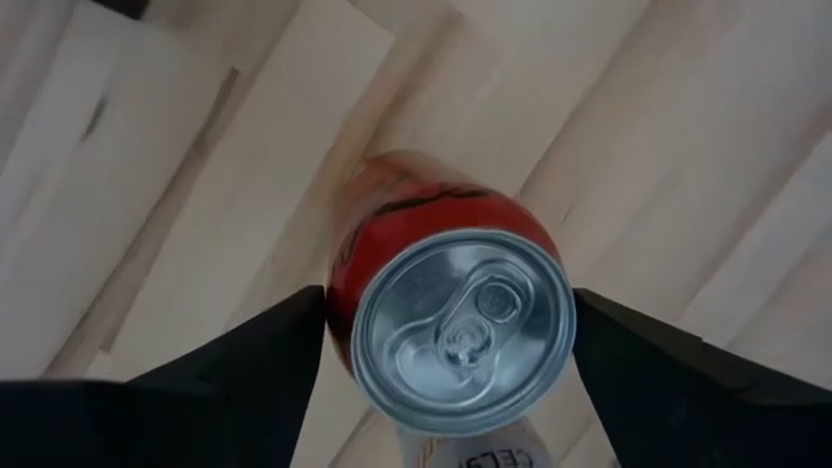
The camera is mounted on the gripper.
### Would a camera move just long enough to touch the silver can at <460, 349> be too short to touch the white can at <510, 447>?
Yes.

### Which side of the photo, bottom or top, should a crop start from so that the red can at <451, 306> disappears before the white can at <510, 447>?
Top.

